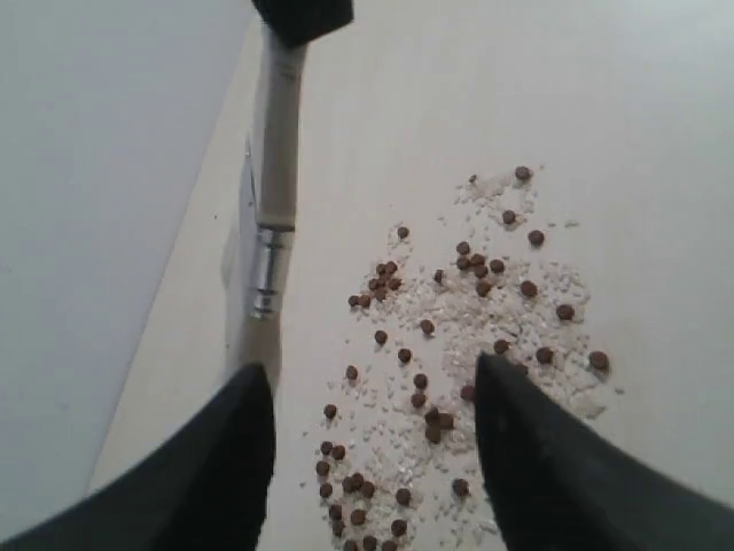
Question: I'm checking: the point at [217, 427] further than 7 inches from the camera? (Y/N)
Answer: N.

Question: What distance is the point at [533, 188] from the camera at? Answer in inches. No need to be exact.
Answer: 12 inches, roughly.

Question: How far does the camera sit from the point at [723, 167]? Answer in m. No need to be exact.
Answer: Estimated at 0.25 metres.

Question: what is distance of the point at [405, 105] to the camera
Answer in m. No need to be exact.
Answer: 0.41 metres from the camera.

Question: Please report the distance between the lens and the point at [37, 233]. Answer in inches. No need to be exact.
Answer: I'd estimate 19 inches.

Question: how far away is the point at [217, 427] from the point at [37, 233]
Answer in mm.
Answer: Somewhere around 461 millimetres.

